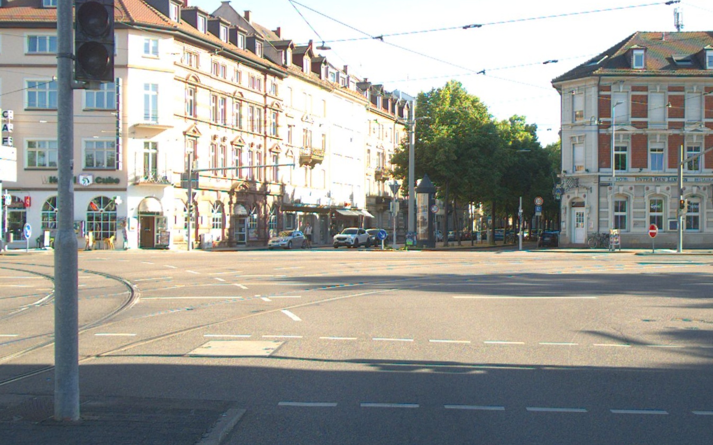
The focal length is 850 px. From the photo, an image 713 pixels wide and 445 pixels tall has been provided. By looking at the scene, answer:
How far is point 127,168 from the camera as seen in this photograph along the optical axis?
58.4 meters

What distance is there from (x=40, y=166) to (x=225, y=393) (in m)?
55.6

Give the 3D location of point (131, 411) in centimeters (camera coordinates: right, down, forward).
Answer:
(-173, 140, 675)

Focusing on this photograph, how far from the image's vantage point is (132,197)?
2297 inches

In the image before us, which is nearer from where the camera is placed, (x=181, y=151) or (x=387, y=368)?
(x=387, y=368)

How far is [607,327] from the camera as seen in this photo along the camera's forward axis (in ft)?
40.0

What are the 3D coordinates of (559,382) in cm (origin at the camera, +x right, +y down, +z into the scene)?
(193, 146, 802)

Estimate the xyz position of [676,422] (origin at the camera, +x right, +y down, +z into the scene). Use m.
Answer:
(2.49, 1.49, 6.49)

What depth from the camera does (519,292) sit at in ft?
58.4

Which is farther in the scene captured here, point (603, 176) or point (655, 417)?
point (603, 176)

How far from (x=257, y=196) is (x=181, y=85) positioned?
13865mm

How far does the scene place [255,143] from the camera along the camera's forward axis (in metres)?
72.4

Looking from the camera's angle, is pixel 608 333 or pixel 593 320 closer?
pixel 608 333

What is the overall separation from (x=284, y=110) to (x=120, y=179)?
22.0 m

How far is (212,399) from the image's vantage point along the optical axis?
283 inches

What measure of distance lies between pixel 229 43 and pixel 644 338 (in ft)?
213

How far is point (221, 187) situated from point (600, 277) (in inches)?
1896

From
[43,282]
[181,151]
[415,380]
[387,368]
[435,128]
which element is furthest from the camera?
[435,128]

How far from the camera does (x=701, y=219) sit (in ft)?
186

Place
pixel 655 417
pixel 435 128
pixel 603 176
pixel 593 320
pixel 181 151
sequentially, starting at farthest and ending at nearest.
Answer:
pixel 435 128
pixel 181 151
pixel 603 176
pixel 593 320
pixel 655 417

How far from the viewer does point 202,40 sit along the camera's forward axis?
206 feet

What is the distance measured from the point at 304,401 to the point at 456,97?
6373 cm

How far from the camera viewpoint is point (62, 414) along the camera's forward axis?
646cm
